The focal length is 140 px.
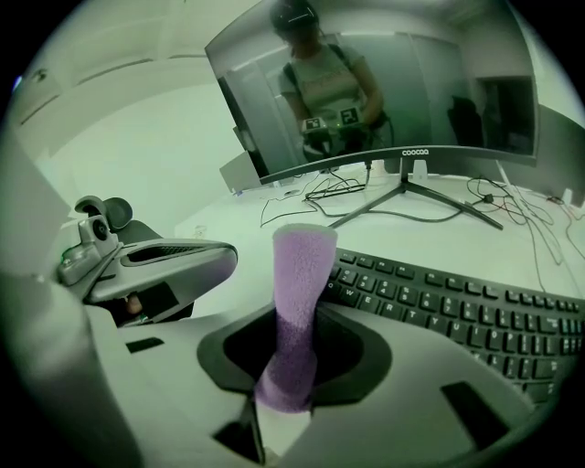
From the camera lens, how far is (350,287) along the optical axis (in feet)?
0.400

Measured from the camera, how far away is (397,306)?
9.0cm

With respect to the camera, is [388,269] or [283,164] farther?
[283,164]

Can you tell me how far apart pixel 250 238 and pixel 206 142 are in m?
2.244

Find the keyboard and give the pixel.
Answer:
(457, 314)

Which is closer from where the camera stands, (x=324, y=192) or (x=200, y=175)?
(x=324, y=192)

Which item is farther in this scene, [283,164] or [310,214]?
[310,214]

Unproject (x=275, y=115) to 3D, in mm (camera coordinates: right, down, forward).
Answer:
(-36, -211, 200)

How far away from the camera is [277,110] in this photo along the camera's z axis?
0.633 feet

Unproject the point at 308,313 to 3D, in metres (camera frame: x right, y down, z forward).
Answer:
(0.009, 0.057, 0.089)

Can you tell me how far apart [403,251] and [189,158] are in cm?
238.9

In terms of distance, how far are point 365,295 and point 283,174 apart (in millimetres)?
258

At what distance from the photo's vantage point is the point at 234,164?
0.883 m

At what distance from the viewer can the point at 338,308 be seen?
84 millimetres

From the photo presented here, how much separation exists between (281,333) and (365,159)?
257 millimetres

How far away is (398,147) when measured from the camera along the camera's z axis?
0.164m

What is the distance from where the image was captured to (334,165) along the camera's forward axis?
226mm

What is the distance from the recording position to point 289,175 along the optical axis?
0.885ft
